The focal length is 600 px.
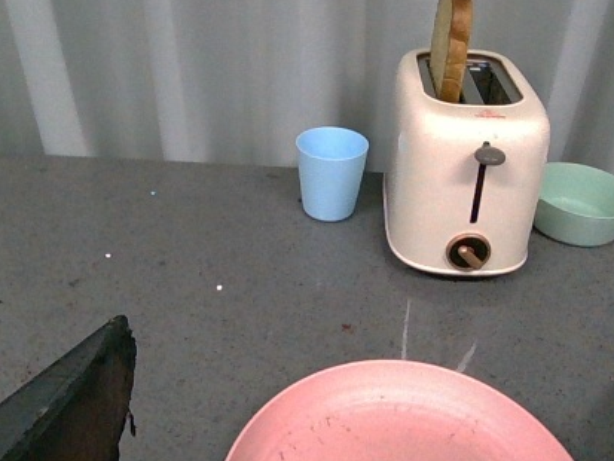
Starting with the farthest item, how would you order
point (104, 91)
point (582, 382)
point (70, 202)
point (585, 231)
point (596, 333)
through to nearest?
1. point (104, 91)
2. point (70, 202)
3. point (585, 231)
4. point (596, 333)
5. point (582, 382)

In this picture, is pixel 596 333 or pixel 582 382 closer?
pixel 582 382

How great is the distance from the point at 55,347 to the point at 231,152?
14.45 inches

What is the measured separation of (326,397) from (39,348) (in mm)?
237

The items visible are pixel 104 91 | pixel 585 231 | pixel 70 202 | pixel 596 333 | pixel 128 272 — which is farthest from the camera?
pixel 104 91

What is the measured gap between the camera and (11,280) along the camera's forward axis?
0.562 meters

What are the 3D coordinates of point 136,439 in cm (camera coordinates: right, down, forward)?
(-11.8, 14.5, 41.7)

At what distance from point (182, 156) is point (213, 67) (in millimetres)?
126

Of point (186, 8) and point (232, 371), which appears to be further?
point (186, 8)

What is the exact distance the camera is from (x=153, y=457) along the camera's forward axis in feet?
1.333

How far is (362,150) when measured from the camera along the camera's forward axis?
642 mm

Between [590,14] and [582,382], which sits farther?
[590,14]

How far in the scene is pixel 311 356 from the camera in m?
0.487

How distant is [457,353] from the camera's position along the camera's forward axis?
19.34 inches

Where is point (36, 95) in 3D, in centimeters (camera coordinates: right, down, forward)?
(-33.0, -16.4, 72.5)

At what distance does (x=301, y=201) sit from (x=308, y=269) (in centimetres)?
13.5

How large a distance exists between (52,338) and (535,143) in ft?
1.421

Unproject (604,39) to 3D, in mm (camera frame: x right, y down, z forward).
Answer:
(341, -219, 661)

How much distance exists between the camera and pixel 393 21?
67.0 cm

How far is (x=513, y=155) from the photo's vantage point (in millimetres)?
487

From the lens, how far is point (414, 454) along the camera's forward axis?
40.9cm

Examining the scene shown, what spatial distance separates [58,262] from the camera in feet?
1.921

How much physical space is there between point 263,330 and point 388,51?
14.55 inches
